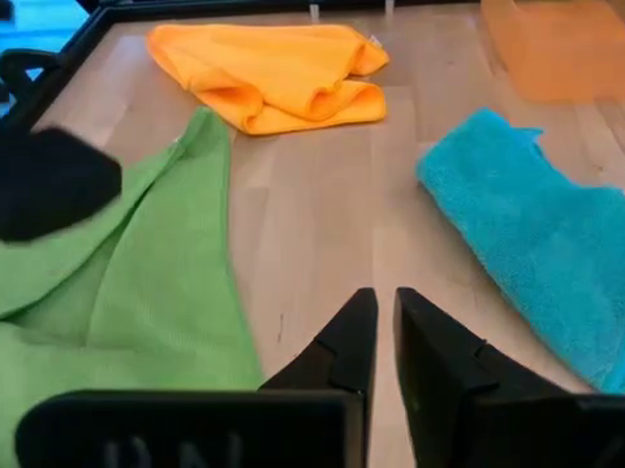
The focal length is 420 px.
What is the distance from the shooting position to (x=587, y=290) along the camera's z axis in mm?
261

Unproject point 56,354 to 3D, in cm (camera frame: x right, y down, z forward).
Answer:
(-16.6, 7.9, 28.5)

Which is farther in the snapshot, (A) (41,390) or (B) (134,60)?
(B) (134,60)

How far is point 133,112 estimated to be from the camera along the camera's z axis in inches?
19.52

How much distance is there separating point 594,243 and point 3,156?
34.8 centimetres

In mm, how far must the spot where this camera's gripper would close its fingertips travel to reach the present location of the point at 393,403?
170

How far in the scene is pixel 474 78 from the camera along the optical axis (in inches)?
18.32

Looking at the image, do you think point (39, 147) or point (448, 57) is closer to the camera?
point (39, 147)

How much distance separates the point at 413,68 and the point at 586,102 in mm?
192

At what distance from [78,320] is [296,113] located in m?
0.274

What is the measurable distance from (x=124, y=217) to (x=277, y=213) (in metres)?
0.129

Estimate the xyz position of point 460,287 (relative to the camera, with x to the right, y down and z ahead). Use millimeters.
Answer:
(108, 39, 299)

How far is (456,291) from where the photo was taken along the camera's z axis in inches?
11.73

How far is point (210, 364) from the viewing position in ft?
0.923

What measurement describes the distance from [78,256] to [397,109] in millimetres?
328

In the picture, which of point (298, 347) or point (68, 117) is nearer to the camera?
point (298, 347)

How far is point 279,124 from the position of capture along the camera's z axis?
0.444m

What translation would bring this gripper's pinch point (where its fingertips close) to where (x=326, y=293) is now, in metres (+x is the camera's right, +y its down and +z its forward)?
(-0.008, 0.023, 0.203)

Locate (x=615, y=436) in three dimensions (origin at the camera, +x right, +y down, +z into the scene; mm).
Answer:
(26, 17, 33)

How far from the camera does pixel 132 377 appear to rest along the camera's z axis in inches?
10.99

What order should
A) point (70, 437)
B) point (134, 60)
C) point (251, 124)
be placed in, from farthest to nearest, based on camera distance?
point (134, 60)
point (251, 124)
point (70, 437)

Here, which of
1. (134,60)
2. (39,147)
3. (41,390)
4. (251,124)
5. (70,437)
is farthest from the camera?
(134,60)

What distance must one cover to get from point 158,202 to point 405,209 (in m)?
0.214

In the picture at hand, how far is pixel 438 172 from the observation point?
1.120 ft

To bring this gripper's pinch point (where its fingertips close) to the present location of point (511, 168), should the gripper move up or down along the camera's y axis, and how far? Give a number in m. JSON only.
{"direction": "up", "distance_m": 0.074}

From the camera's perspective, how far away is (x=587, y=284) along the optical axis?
26.4 cm

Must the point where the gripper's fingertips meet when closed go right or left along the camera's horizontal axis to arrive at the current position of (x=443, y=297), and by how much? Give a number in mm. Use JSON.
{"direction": "right", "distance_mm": 75}
